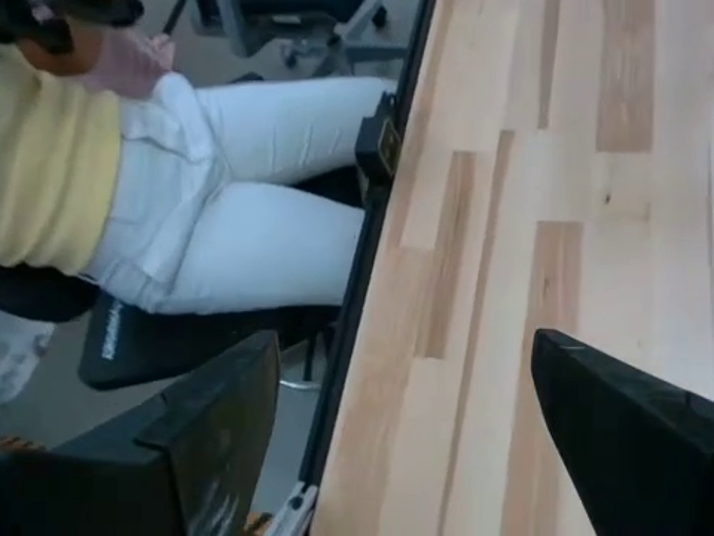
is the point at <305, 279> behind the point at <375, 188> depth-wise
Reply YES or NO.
YES
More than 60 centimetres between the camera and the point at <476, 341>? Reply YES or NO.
NO
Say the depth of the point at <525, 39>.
52.0 centimetres
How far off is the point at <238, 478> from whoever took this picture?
8.0 centimetres
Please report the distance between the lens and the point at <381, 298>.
44.6 centimetres
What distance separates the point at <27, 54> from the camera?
60.2 centimetres
